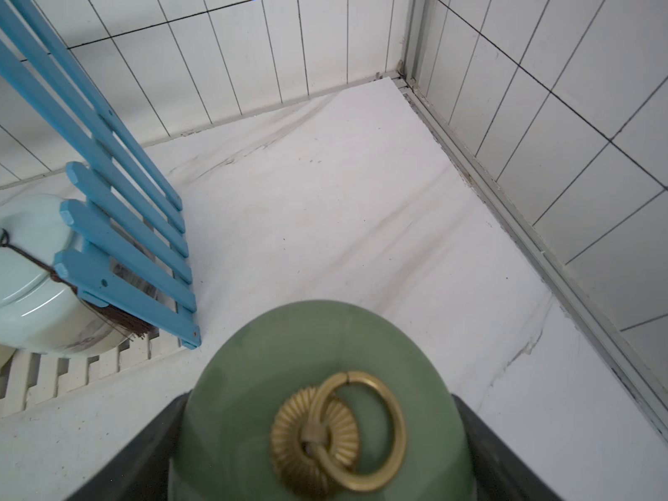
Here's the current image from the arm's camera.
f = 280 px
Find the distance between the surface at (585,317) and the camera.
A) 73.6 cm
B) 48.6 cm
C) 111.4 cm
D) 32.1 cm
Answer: D) 32.1 cm
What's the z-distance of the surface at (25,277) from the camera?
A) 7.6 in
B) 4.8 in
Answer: A) 7.6 in
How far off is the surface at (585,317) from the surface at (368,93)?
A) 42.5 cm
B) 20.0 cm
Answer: A) 42.5 cm
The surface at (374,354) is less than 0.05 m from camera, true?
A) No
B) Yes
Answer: A) No
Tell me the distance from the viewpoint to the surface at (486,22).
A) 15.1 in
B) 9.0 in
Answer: A) 15.1 in
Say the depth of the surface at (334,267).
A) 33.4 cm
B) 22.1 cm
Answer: A) 33.4 cm
